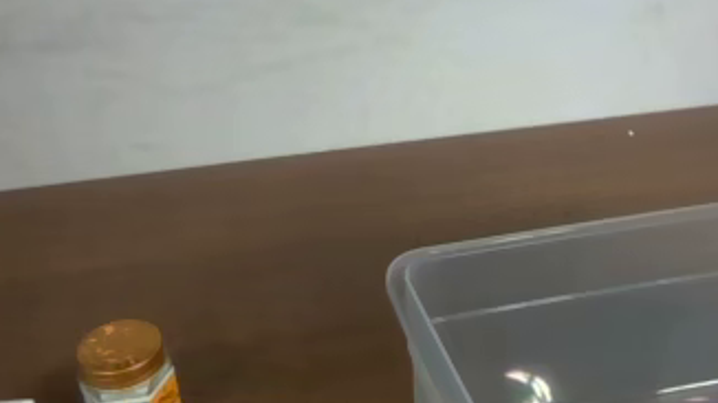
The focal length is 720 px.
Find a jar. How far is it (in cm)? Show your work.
Location: (128, 384)
Endpoints: (82, 395), (171, 373)
Size in the image = sqrt((171 - 82)^2 + (395 - 373)^2) = 92 px
Actual size ≈ 4.1 cm
Distance from the camera = focal length * actual size / size in the image = 720 * 4.1 / 92 = 32.1 cm
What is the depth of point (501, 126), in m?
0.66
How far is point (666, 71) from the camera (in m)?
0.66
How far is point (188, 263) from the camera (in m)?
0.49
